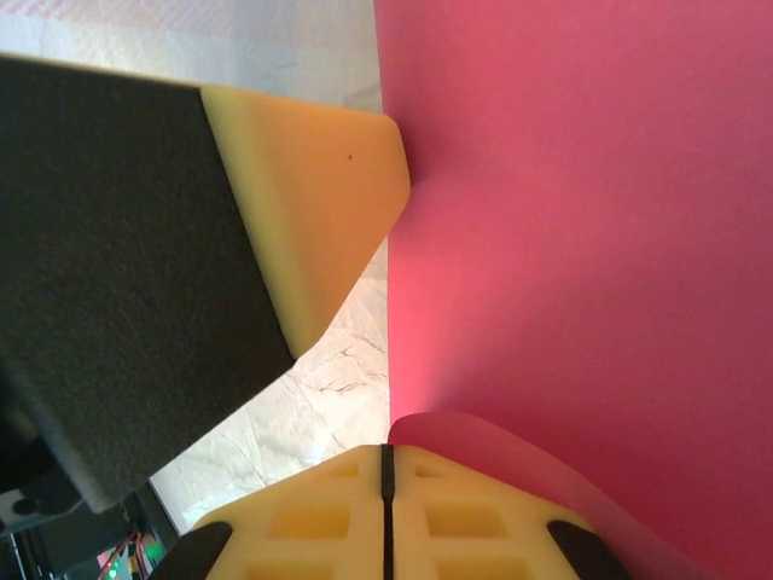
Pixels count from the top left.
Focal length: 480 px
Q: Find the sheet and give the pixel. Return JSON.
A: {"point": [580, 242]}
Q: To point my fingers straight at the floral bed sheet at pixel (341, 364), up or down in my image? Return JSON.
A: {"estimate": null}
